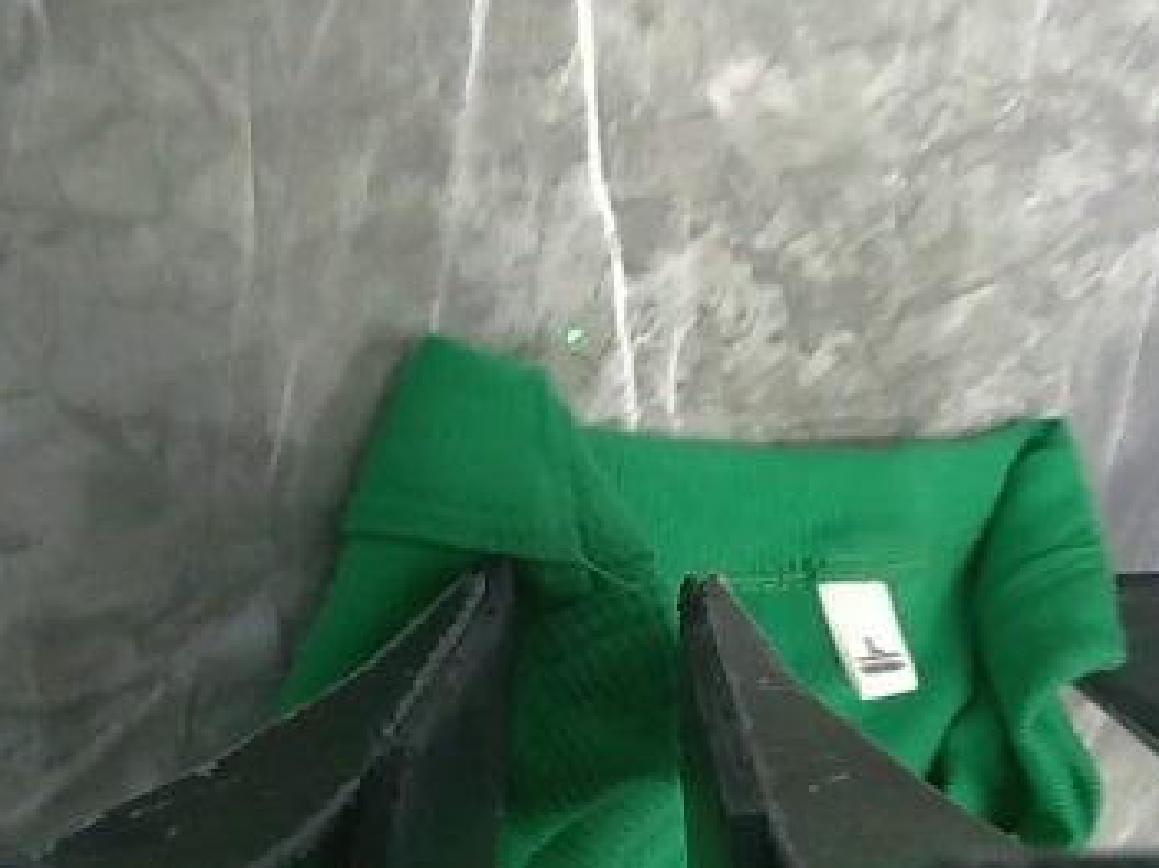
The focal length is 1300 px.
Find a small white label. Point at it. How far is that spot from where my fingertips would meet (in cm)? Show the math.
Where the fingertips would meet: at (594, 601), depth ≈ 14.9 cm
Small white label: at (866, 635), depth ≈ 20.3 cm
Ahead = object depth - fingertip depth = 20.3 - 14.9 = 5.4 cm
Right of the fingertips ≈ 4.1 cm
Down from the fingertips ≈ 1.2 cm
Total distance = sqrt(ahead^2 + right^2 + down^2) = sqrt(5.4^2 + 4.1^2 + 1.2^2) = 6.9 cm
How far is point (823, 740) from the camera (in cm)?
9.5
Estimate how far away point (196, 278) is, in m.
0.127
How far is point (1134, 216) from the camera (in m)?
0.279
